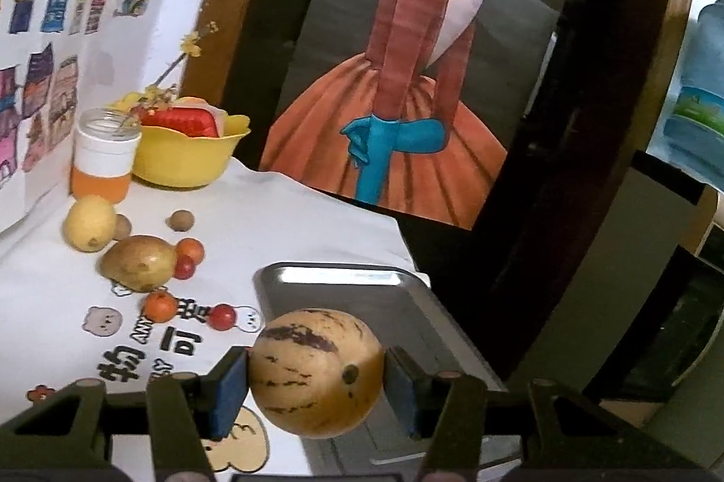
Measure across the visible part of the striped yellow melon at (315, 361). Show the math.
Real size ≈ 4.5 cm
Edges: (311, 437), (319, 309)
Apparent size = √((319 − 311)² + (437 − 309)²) = 128 px
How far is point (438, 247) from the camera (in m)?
1.178
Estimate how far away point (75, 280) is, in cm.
37.3
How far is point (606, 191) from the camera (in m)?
0.821
